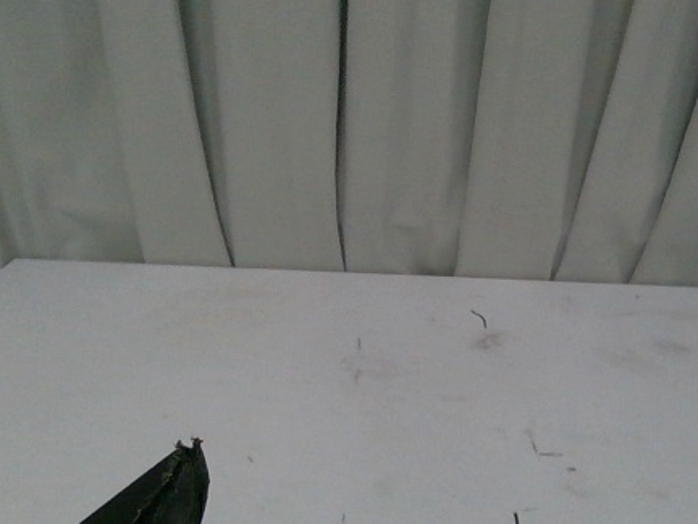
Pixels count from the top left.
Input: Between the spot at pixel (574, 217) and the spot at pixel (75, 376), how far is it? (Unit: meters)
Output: 0.487 m
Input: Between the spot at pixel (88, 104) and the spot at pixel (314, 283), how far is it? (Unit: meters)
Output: 0.275 m
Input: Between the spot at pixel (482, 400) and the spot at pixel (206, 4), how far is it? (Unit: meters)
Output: 0.405 m
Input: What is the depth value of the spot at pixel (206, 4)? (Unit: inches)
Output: 22.5 in
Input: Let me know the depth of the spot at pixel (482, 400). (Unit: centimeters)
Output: 51.2 cm
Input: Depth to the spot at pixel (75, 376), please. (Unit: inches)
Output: 21.6 in
